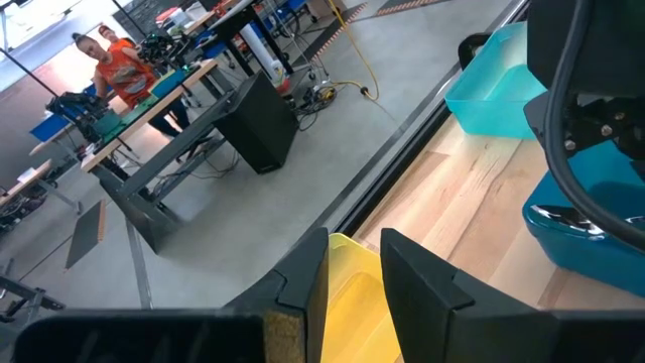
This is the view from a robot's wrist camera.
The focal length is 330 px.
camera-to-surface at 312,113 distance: 2.94 meters.
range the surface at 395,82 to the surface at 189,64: 1.76 meters.
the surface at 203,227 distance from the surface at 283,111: 1.14 meters.
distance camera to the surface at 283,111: 2.73 meters.
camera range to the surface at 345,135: 2.39 meters.
